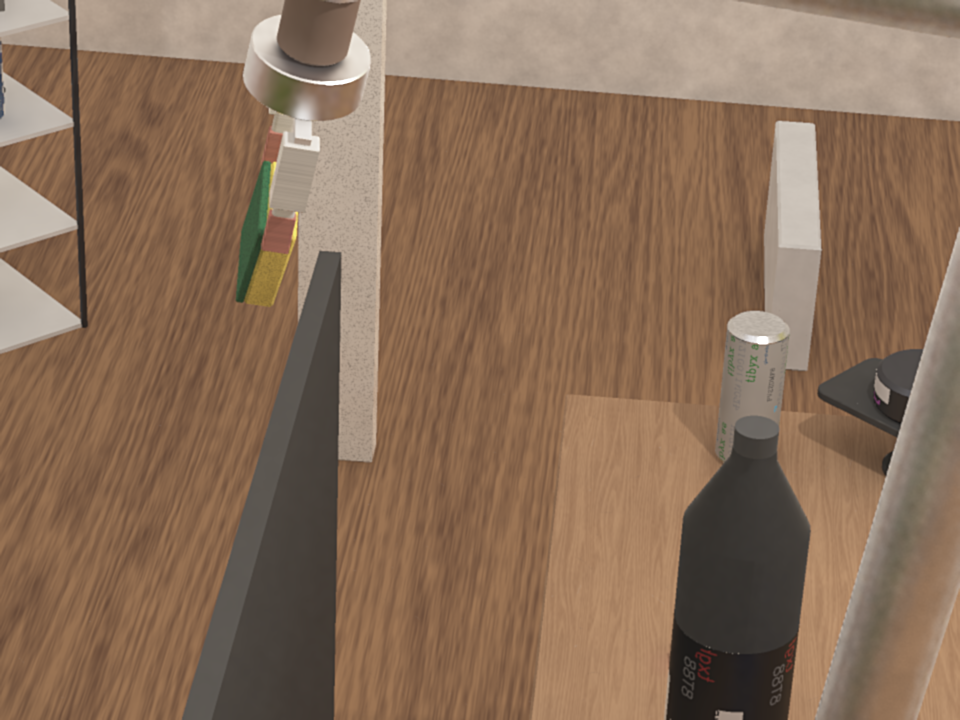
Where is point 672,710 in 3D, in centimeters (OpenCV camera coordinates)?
(13.6, 24.8, 191.7)

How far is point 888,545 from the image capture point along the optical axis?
5.216 feet

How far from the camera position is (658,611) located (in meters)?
2.164

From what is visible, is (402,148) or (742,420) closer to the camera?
(742,420)

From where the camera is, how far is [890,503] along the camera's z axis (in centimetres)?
158.0

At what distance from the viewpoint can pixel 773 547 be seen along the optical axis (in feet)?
5.975

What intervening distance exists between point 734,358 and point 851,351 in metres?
1.681

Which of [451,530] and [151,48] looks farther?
[151,48]

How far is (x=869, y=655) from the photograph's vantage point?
163.1 cm

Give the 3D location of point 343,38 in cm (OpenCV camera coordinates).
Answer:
(-9.3, -21.8, 183.4)

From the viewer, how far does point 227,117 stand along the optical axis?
14.934 ft

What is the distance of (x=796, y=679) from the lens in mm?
2093

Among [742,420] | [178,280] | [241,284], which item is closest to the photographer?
[742,420]

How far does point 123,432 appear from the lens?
3678 mm

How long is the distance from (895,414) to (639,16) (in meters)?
2.407

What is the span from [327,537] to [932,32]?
1.147m

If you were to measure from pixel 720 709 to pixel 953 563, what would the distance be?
1.113 ft
